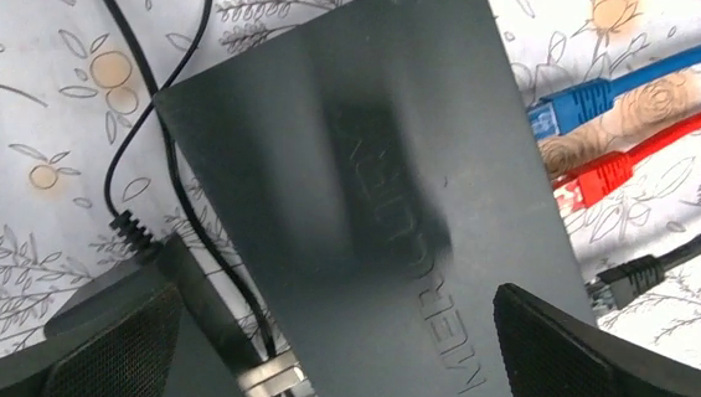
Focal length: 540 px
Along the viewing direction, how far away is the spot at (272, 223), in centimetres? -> Around 16.2 cm
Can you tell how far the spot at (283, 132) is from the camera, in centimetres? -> Around 15.7 cm
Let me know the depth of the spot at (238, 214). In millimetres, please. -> Around 160 mm
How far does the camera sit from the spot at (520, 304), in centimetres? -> Around 12.8 cm
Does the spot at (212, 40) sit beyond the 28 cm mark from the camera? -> Nope
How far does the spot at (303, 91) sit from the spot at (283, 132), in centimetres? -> Around 1.3 cm
